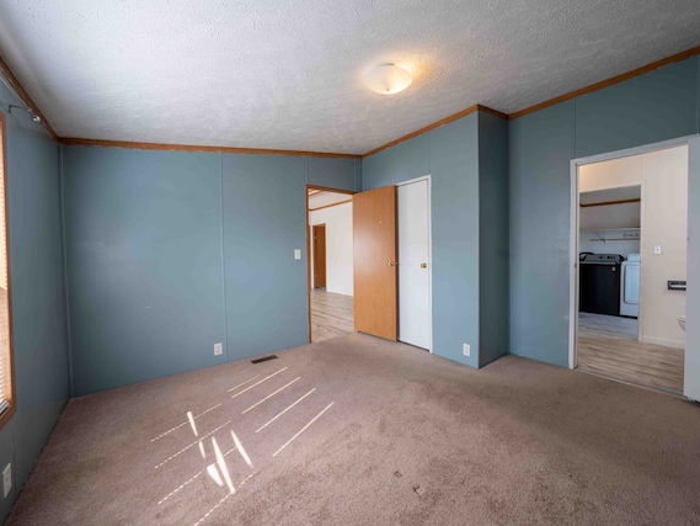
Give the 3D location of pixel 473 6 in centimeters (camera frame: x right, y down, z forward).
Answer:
(64, -133, 163)

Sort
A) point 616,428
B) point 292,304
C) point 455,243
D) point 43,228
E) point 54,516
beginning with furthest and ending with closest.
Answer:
point 292,304
point 455,243
point 43,228
point 616,428
point 54,516

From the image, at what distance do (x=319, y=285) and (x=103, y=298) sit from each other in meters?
6.86

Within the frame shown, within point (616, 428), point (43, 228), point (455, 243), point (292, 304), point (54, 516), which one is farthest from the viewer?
point (292, 304)

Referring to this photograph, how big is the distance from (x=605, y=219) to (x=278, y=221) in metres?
5.96

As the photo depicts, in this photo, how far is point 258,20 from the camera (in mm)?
1694

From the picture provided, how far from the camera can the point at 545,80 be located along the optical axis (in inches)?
97.0

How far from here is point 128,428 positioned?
7.59ft

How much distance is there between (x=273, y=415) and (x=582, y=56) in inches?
132

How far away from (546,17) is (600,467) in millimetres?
2482

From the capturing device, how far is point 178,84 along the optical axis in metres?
2.28

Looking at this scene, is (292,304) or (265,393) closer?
(265,393)

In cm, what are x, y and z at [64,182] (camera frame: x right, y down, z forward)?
(-251, -71, 291)

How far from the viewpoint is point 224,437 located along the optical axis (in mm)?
2133

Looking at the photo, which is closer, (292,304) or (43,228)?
(43,228)

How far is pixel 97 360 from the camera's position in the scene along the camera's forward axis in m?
3.01

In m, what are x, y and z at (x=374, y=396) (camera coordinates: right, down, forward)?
(0.21, 1.10, 2.61)

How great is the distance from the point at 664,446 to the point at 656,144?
2.13m

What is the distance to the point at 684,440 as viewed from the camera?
1.84 metres

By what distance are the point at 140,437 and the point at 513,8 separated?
342 centimetres

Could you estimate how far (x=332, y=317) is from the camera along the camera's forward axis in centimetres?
572

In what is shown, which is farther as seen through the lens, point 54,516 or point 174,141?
point 174,141

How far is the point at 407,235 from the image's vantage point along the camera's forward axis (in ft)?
12.6
